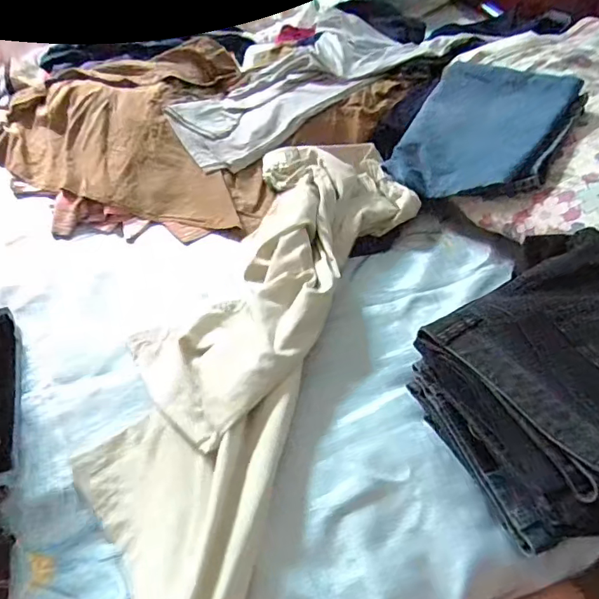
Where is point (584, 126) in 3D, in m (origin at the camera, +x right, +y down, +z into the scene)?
(0.395, -0.240, 0.698)

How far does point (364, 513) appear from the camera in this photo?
0.504 metres

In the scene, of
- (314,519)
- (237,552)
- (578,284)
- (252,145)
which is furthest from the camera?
(252,145)

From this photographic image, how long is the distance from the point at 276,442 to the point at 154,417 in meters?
0.143

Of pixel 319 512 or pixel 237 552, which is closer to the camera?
pixel 237 552

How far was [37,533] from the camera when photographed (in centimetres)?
48.0

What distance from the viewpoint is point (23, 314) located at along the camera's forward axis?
0.660m

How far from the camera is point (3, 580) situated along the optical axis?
0.455m

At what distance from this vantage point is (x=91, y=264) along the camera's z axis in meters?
0.735

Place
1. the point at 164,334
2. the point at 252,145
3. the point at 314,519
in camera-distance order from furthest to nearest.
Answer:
the point at 252,145
the point at 164,334
the point at 314,519

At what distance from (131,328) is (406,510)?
0.397 metres

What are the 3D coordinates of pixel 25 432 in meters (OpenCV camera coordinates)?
(-0.305, 0.148, 0.551)

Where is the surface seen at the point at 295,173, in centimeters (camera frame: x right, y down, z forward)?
(-0.7, -20.5, 81.1)

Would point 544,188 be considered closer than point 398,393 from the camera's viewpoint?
No

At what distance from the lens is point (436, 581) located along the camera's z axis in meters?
0.472

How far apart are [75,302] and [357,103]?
1.878 feet

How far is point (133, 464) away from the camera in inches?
20.51

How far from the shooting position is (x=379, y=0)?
1.222 metres

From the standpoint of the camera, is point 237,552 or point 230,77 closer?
point 237,552

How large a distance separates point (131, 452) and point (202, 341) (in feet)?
0.503

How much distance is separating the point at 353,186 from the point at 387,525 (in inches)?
18.78

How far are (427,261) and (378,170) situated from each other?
0.598 feet

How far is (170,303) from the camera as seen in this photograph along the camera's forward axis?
669 millimetres
